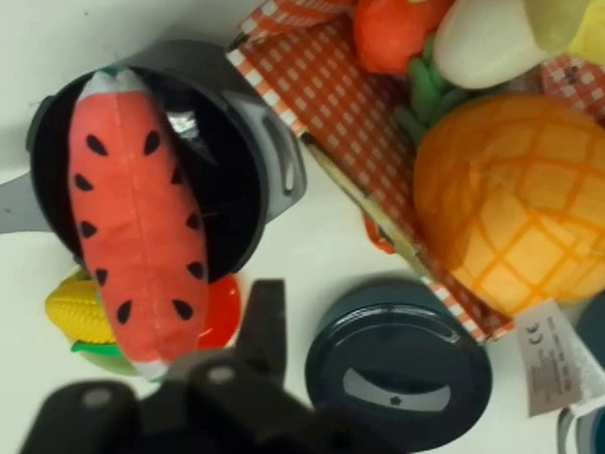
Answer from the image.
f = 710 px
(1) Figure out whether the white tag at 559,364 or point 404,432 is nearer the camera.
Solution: Pretty sure it's the white tag at 559,364.
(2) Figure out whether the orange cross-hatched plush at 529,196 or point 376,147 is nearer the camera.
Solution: Pretty sure it's the orange cross-hatched plush at 529,196.
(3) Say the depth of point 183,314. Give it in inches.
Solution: Roughly 12.4 inches.
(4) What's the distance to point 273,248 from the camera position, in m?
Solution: The camera is 0.433 metres from point 273,248.
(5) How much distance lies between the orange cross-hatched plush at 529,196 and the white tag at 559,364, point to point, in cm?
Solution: Roughly 6.2 centimetres.
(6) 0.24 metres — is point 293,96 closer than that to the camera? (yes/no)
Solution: no
